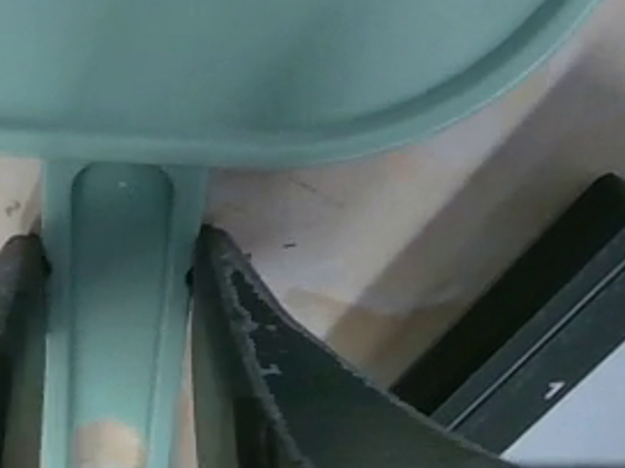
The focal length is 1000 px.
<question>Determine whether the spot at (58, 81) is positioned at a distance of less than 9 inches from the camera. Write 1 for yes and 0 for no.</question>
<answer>1</answer>
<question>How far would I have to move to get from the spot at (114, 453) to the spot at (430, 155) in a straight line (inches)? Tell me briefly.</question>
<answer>About 3 inches.</answer>
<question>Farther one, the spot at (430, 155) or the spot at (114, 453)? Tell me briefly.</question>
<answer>The more distant is the spot at (114, 453).</answer>
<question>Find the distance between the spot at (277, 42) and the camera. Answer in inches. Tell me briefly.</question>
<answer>Somewhere near 5 inches.</answer>
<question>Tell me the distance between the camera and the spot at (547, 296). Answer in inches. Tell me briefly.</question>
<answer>The camera is 5 inches from the spot at (547, 296).</answer>
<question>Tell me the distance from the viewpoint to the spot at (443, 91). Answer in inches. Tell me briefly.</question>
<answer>Around 5 inches.</answer>
